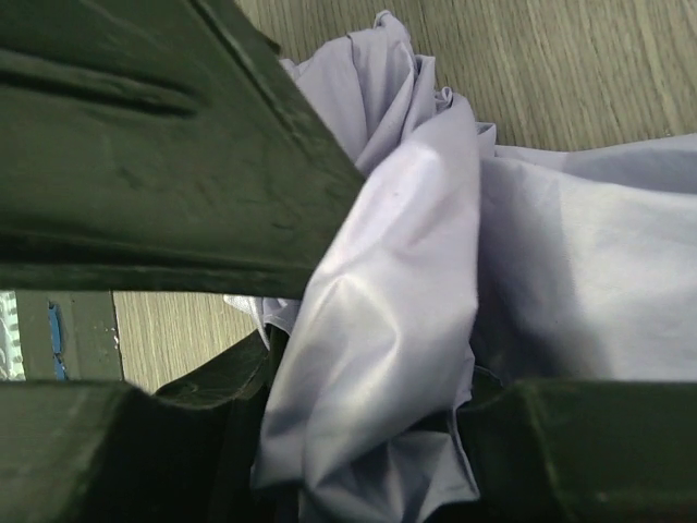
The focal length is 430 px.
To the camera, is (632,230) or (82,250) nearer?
(82,250)

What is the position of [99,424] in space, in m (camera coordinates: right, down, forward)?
(-0.022, 0.014, 0.037)

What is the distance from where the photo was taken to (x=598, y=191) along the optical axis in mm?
118

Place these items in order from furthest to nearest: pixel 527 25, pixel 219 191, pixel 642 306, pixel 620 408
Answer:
pixel 527 25
pixel 642 306
pixel 219 191
pixel 620 408

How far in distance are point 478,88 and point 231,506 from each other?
0.441 ft

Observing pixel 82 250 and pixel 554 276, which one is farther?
pixel 554 276

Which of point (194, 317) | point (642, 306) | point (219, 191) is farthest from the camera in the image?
point (194, 317)

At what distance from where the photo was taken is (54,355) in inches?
10.43

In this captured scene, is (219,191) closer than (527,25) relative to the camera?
Yes

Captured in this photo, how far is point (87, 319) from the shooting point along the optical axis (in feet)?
0.821

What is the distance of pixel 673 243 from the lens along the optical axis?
0.363 ft

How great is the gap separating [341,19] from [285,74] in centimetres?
13.0

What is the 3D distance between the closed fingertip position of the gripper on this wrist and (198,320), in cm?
9.0

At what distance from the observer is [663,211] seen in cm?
11.2

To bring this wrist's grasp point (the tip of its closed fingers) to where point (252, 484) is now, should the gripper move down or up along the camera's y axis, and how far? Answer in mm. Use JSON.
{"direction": "down", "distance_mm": 22}

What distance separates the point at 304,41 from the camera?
17.2 cm

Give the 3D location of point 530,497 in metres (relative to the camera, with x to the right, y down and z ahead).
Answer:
(0.018, 0.024, 0.042)

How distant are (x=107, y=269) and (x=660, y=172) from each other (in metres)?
0.133

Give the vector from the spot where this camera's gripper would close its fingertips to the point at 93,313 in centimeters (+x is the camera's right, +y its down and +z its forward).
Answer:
(-14.8, 1.3, 9.8)

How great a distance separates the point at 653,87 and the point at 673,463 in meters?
0.122

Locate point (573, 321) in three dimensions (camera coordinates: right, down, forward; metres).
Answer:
(0.062, 0.017, 0.117)

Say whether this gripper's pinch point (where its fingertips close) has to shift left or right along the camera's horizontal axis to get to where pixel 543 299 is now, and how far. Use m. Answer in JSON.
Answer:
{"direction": "right", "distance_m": 0.059}

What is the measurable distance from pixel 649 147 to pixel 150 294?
22.1 cm

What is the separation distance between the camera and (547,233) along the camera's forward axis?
122 millimetres

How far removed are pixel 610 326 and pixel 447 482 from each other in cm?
7.5

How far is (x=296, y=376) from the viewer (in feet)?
0.213

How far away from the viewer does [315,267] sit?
0.064 metres
